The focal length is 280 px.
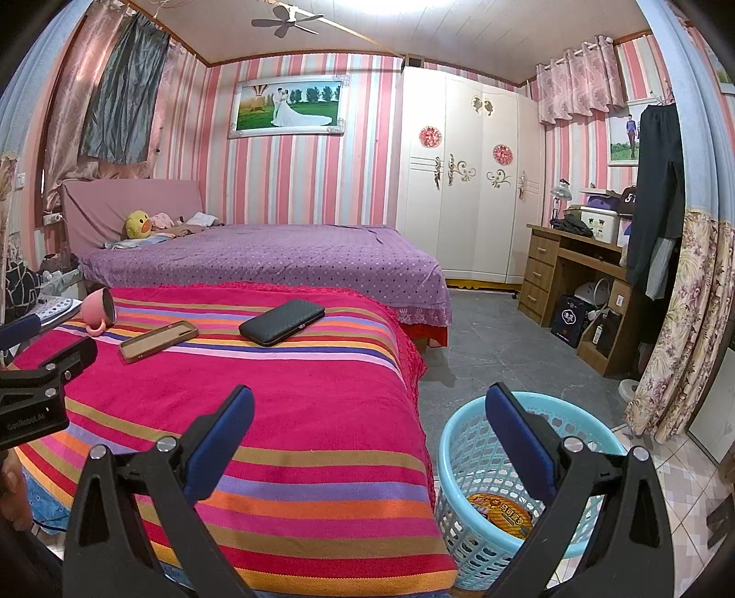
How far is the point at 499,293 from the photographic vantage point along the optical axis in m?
2.644

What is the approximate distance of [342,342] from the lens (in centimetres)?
43.6

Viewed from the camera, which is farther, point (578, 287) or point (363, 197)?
point (363, 197)

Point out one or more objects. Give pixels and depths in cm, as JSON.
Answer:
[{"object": "wooden desk", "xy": [579, 272], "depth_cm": 168.5}, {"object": "light blue plastic basket", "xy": [464, 441], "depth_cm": 31.7}, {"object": "orange-yellow food wrapper", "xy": [500, 511], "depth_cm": 30.6}]

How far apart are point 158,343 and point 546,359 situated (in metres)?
1.749

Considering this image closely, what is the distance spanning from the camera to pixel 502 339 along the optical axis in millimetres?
1655

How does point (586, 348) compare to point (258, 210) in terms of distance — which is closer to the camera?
point (586, 348)

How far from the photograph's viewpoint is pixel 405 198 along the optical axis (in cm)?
237.9

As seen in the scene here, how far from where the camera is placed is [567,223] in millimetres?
1696

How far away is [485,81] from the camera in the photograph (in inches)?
97.15

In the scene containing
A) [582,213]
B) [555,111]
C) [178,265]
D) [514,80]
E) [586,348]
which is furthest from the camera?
[514,80]

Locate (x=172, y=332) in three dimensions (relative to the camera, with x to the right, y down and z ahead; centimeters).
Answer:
(-35.2, 5.4, 41.7)

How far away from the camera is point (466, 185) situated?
2.365 meters

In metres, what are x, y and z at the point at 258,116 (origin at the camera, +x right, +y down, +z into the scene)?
(-1.239, -2.075, 2.499)

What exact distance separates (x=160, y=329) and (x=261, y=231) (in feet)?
5.892

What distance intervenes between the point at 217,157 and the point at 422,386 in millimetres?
3181

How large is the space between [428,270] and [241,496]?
1.091 meters

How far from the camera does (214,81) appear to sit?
2.246 metres
